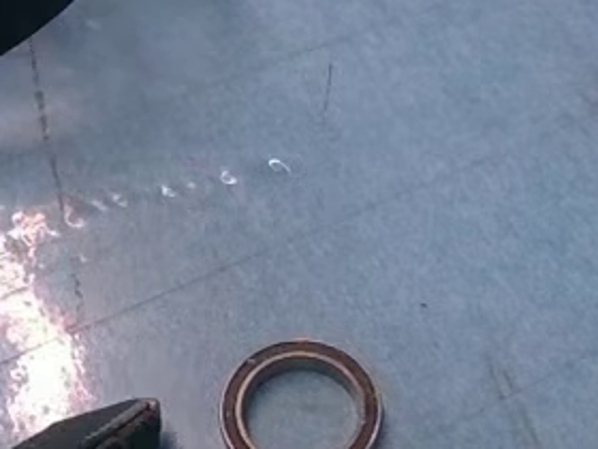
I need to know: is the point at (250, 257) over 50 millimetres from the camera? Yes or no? Yes.
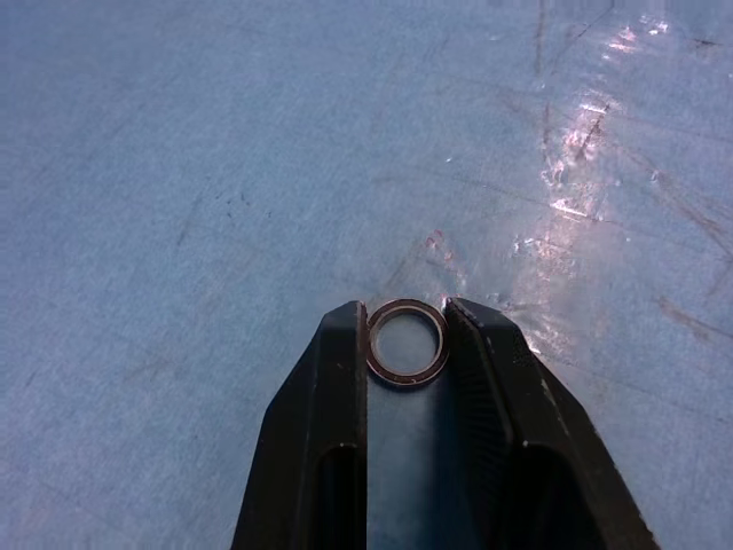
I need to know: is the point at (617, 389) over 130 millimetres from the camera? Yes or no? No.
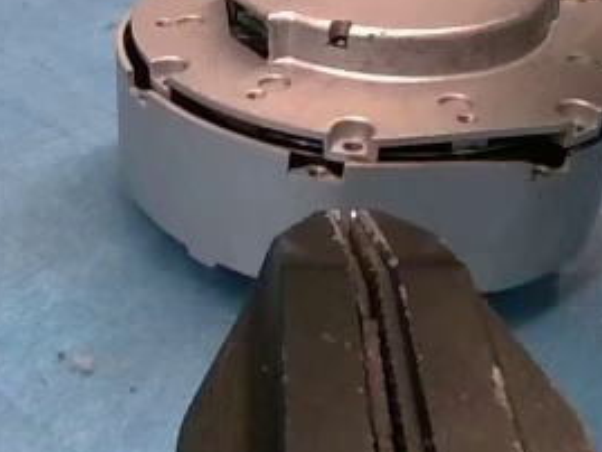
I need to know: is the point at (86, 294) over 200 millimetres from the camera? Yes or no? No.
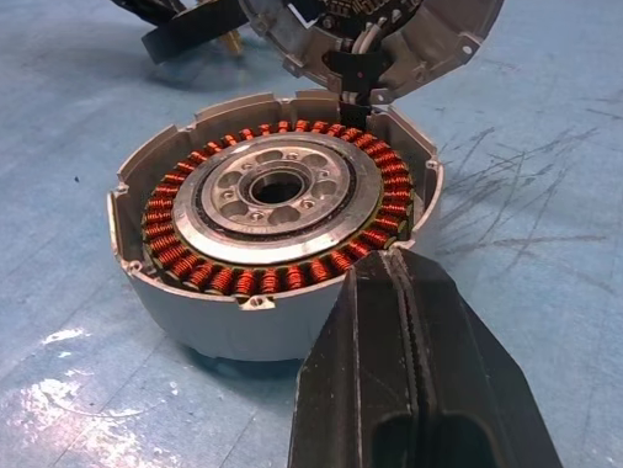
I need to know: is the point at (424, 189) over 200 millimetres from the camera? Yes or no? No.
